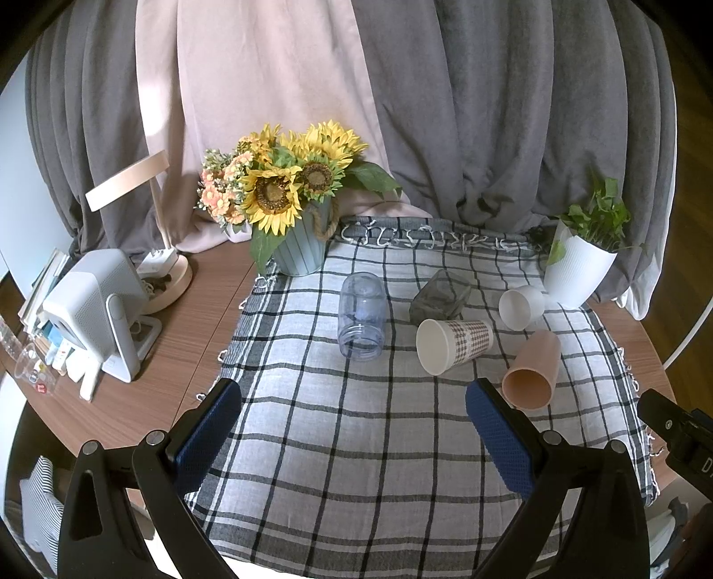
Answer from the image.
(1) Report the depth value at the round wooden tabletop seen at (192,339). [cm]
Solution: approximately 40.9cm
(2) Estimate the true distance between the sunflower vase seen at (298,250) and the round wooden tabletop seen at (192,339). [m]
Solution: approximately 0.243m
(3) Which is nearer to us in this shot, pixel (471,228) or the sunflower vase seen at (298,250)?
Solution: the sunflower vase seen at (298,250)
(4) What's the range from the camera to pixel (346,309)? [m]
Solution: approximately 0.446m
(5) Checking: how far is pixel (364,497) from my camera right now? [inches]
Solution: approximately 9.5in
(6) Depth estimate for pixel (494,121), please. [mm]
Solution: approximately 388mm
